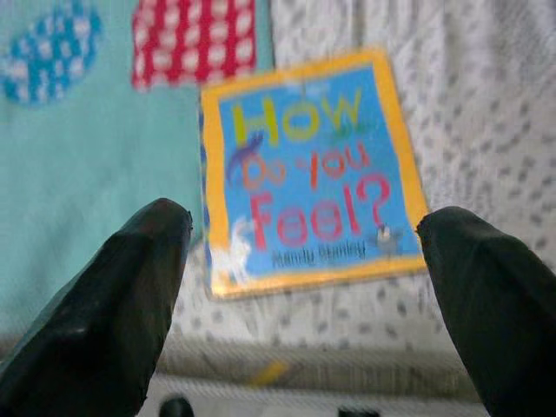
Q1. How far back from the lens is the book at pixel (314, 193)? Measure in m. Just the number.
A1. 0.278

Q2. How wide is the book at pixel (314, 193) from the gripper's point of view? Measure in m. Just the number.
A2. 0.175

